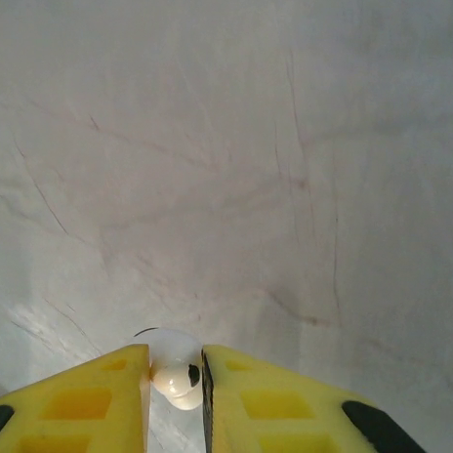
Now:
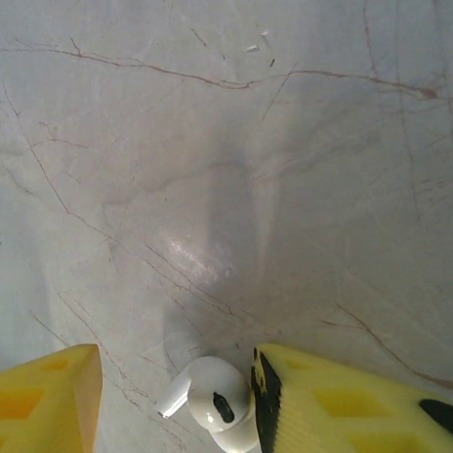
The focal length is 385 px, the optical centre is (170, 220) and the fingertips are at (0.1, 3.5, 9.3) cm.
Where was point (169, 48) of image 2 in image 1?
[167, 138]
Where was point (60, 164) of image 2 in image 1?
[64, 198]
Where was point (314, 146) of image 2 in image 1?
[249, 204]
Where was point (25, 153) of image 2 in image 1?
[27, 186]
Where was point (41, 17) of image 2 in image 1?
[64, 95]
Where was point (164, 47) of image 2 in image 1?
[164, 136]
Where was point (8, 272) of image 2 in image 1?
out of view
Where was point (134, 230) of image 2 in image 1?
[127, 247]
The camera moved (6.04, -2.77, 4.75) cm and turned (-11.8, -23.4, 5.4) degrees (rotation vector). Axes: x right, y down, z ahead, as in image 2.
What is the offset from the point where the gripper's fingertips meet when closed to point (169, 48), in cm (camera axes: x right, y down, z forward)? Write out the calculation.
Same point in image 1: (167, 138)
Lens distortion: small
With the camera's turn undone = (167, 138) rotated by (11.8, 23.4, -5.4) degrees = (326, 30)
Parallax in x = 326 - 169 = 157 px
Pixels from centre = 326 - 170 = 156 px
Depth = (focal length * move right - pixels from centre * move ahead) / parallax = (385 * 6.04 - 156 * 4.75) / 157 = (2325.4 - 741) / 157 = 1584.4 / 157 = 10.1 cm
Right of the camera = (x - centre x) * depth / focal length = (169 - 170) * 10.1 / 385 = 0.0 cm
Down from the camera = (y - centre y) * depth / focal length = (48 - 220) * 10.1 / 385 = -4.5 cm
From the fingertips = (right, down, depth) - fingertips = (0.0, -4.5, 10.1) - (0.1, 3.5, 9.3) = (-0.1, -8.0, 0.8) cm
Would closing now pinch that exact spot? no
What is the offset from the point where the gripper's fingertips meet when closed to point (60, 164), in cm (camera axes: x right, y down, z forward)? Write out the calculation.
Same point in image 1: (64, 198)
Lens distortion: small
With the camera's turn undone = (64, 198) rotated by (11.8, 23.4, -5.4) degrees = (218, 120)
Parallax in x = 218 - 60 = 158 px
Pixels from centre = 218 - 170 = 48 px
Depth = (focal length * move right - pixels from centre * move ahead) / parallax = (385 * 6.04 - 48 * 4.75) / 158 = (2325.4 - 228) / 158 = 2097.4 / 158 = 13.3 cm
Right of the camera = (x - centre x) * depth / focal length = (60 - 170) * 13.3 / 385 = -3.8 cm
Down from the camera = (y - centre y) * depth / focal length = (164 - 220) * 13.3 / 385 = -1.9 cm
From the fingertips = (right, down, depth) - fingertips = (-3.8, -1.9, 13.3) - (0.1, 3.5, 9.3) = (-3.9, -5.4, 4.0) cm
Would closing now pinch that exact spot? no
